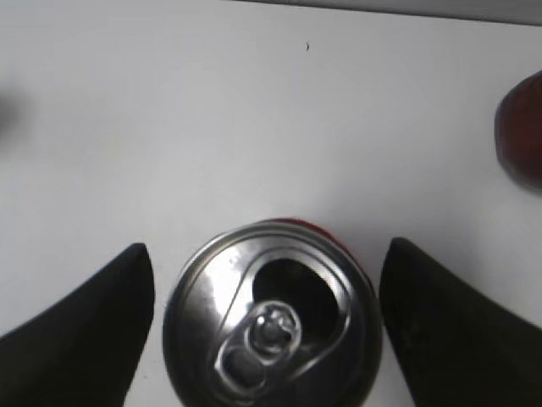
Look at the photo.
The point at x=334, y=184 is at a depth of 23.8 cm.
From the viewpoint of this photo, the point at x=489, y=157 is 23.7 cm away.
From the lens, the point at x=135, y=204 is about 23.8 cm away.
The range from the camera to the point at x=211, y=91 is 24.4 cm.
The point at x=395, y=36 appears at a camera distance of 24.5 cm.
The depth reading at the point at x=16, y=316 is 23.4 cm.
